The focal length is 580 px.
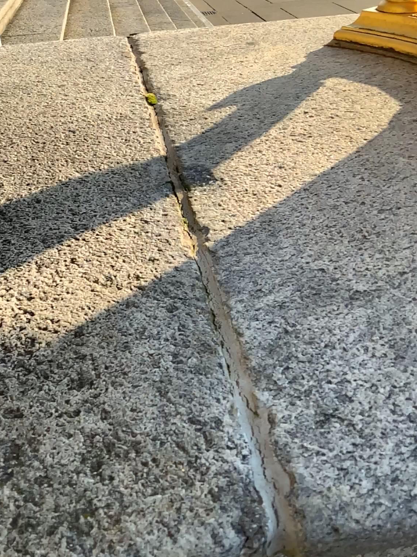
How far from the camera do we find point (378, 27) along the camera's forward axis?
3.78ft

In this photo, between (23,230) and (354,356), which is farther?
(23,230)

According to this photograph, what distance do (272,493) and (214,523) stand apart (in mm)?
40

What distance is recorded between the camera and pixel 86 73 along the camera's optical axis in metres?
1.14

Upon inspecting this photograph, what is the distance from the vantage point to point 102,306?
1.65ft

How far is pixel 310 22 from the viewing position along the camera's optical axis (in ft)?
4.82

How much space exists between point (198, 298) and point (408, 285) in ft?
0.61

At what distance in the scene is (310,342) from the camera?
0.46m

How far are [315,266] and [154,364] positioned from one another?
189 millimetres

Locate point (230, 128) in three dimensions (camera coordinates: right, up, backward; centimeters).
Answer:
(3, 21, -82)

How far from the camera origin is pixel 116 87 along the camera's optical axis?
1.04 m

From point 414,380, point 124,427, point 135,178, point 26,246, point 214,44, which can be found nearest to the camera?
point 124,427

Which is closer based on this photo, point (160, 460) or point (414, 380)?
point (160, 460)

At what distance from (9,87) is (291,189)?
2.18 ft

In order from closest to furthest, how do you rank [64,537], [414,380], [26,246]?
[64,537] → [414,380] → [26,246]

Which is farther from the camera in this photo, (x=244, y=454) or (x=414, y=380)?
(x=414, y=380)

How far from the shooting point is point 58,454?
1.26 ft

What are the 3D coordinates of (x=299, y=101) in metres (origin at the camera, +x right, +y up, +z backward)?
(0.14, 0.28, -0.90)

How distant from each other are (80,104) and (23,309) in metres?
0.55

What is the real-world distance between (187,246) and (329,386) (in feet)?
0.72

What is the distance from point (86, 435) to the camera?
1.29 feet

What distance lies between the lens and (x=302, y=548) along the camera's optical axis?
349 millimetres

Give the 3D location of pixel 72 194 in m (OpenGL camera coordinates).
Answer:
(-0.16, 0.10, -0.67)
